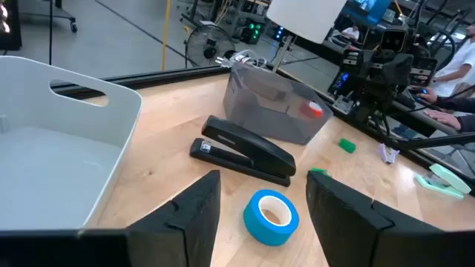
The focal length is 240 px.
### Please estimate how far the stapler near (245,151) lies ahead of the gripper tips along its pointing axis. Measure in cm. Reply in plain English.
The stapler near (245,151) lies ahead of the gripper tips, along the gripper axis, by 20.9 cm.

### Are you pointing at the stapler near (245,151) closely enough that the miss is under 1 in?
No.

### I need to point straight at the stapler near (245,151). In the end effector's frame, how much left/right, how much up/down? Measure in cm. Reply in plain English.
To center the stapler near (245,151) on the tool axis, the gripper moves 0.3 cm left and 7.8 cm down.

